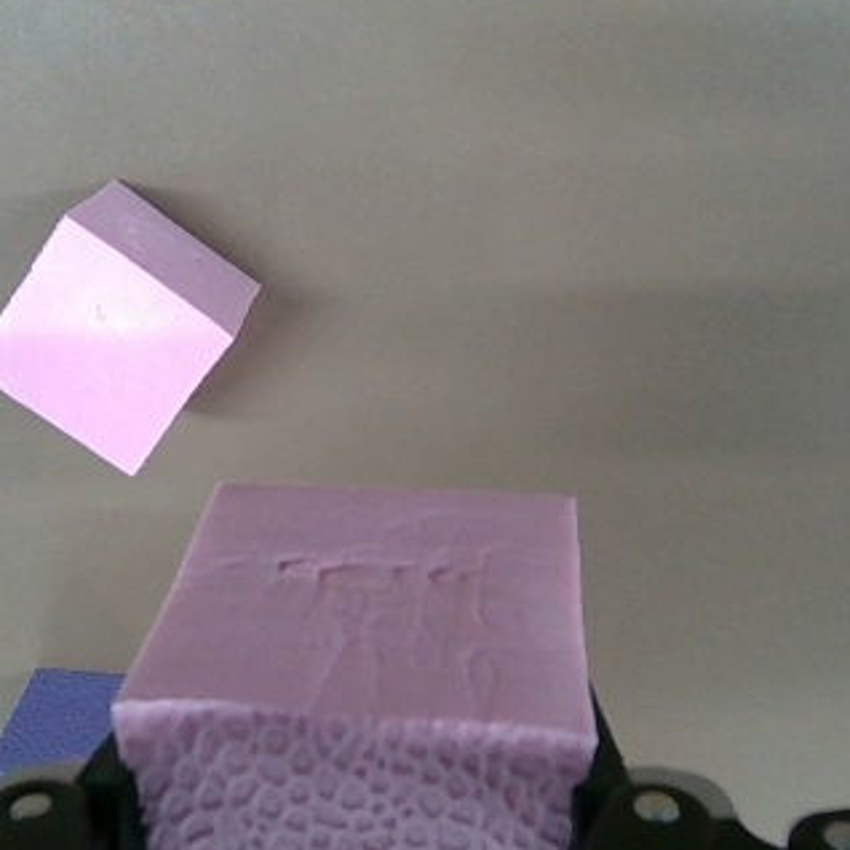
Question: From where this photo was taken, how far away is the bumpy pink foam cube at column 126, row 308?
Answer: 12 inches

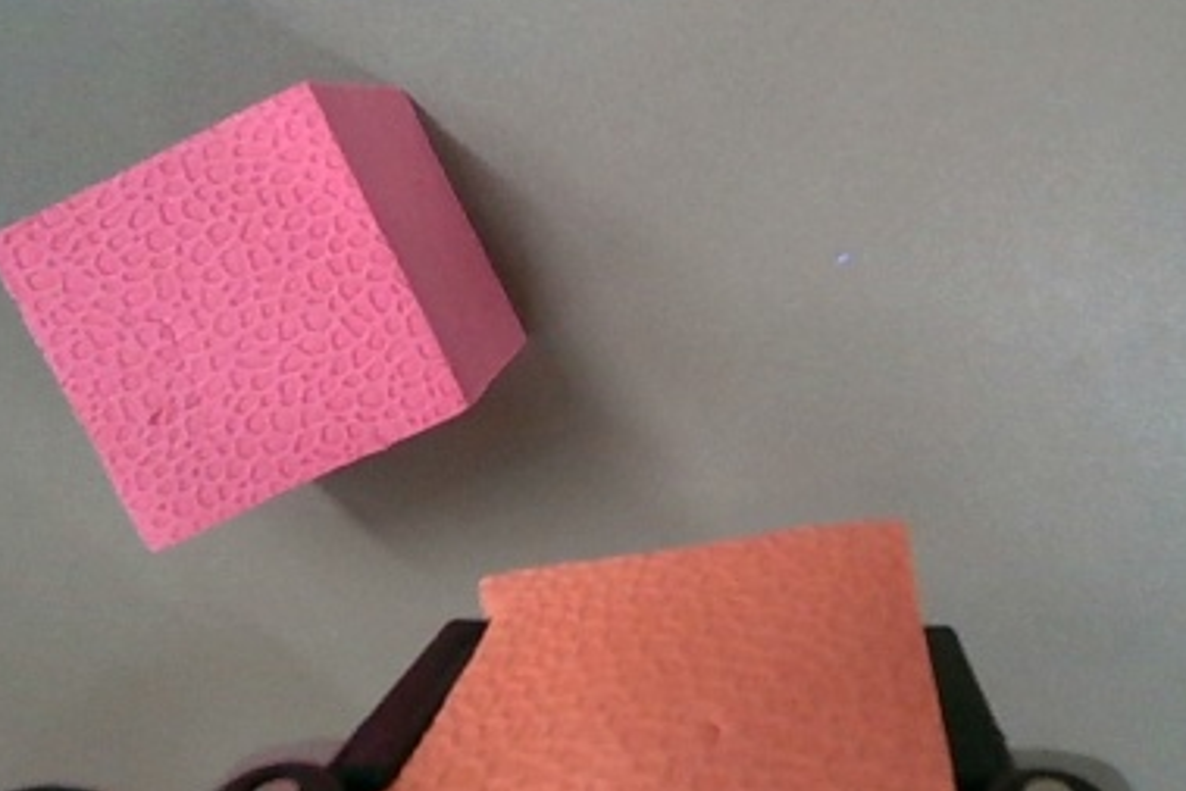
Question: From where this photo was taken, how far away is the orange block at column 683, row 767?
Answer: 4 inches

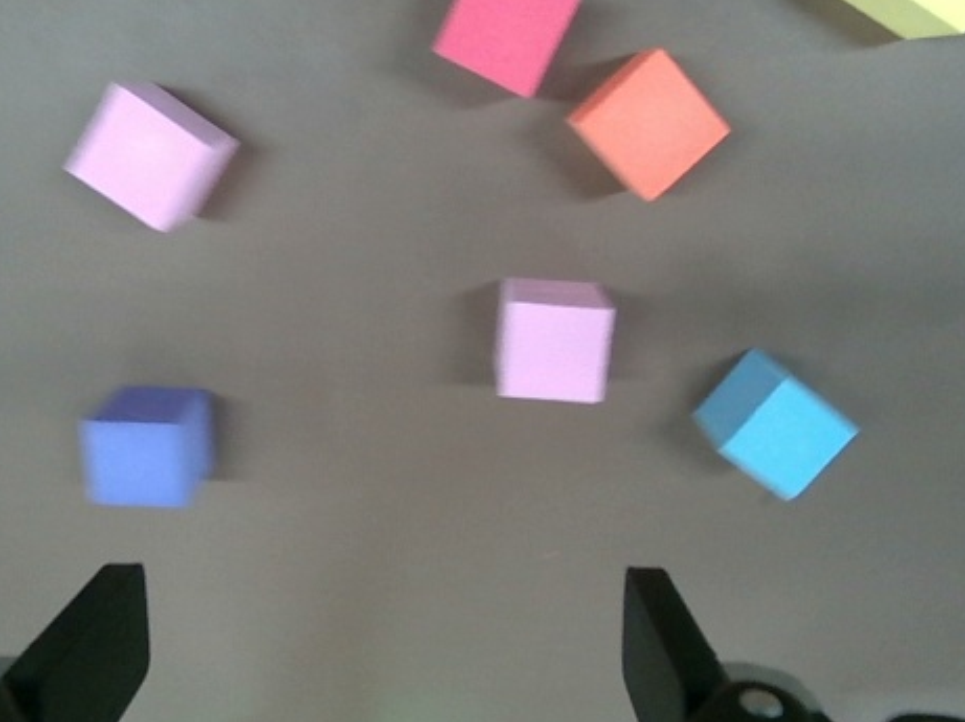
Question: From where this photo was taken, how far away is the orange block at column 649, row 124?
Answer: 18 inches

